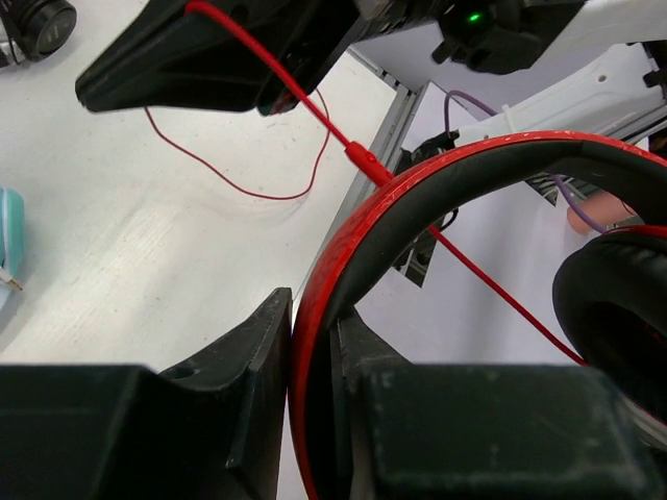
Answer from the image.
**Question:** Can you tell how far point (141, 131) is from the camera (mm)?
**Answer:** 485

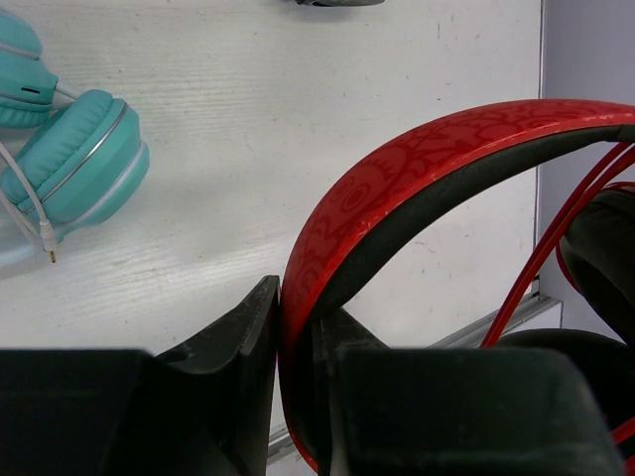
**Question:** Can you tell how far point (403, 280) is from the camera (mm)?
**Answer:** 453

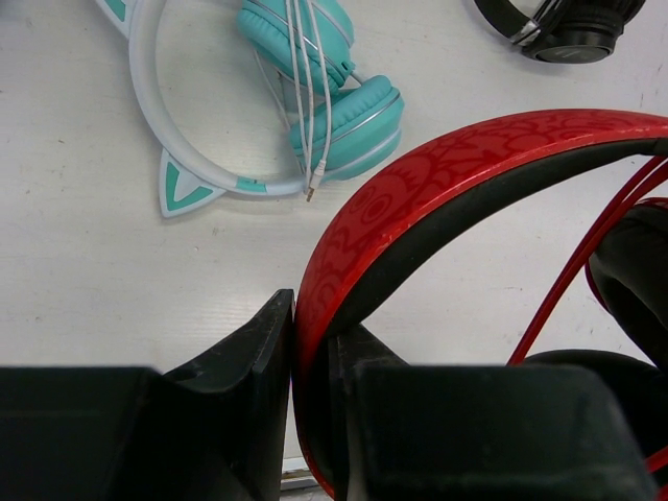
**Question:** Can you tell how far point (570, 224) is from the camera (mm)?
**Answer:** 440

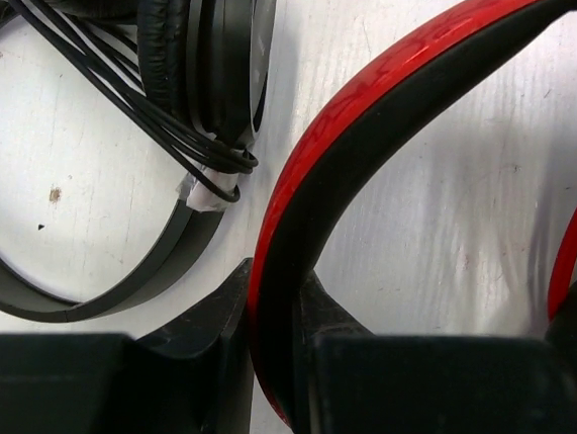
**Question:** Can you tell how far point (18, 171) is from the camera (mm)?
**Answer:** 183

